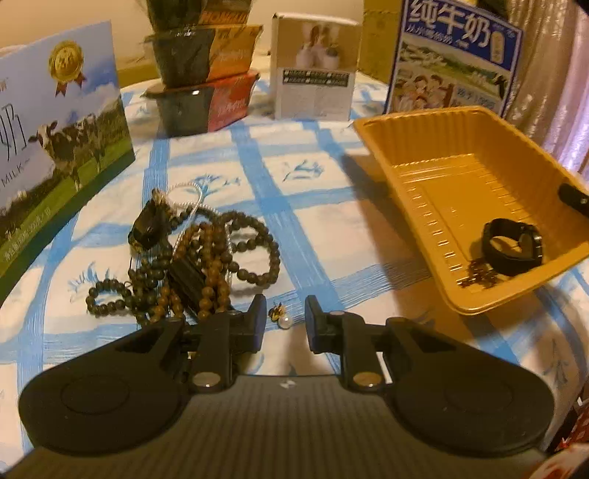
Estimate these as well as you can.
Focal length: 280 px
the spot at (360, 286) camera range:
19.9cm
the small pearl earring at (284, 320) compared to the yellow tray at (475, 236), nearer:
The small pearl earring
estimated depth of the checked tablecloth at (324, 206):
26.7cm
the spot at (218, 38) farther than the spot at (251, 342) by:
20.3cm
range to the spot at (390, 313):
18.1cm
